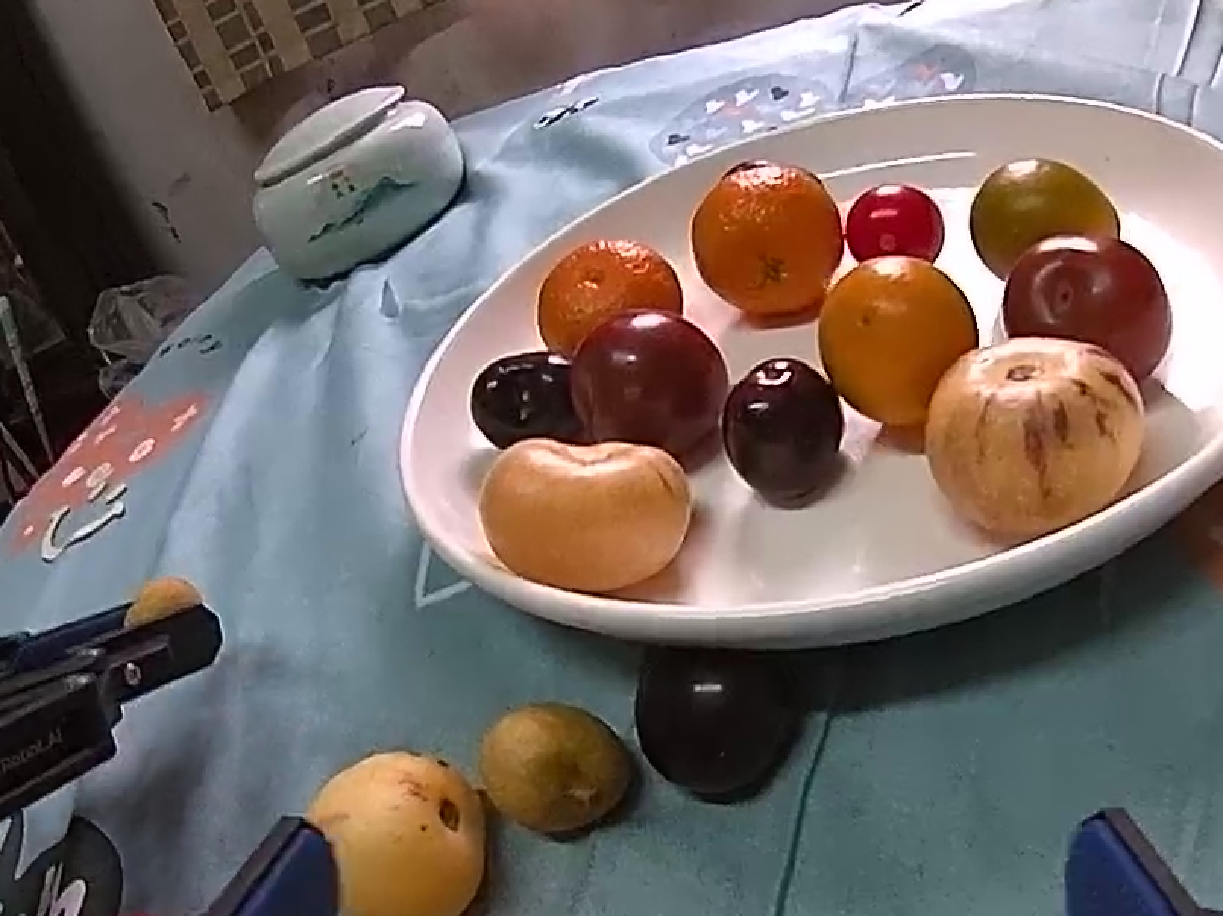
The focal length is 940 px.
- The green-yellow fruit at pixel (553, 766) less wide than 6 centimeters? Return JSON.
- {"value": true}
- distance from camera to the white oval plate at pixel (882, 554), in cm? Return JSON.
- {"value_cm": 20.0}
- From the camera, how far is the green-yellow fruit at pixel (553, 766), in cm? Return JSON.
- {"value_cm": 17.3}
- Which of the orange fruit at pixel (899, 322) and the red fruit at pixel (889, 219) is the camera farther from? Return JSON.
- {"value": "red fruit"}
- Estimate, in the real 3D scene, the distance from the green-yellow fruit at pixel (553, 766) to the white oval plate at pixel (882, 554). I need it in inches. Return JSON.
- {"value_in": 3.3}
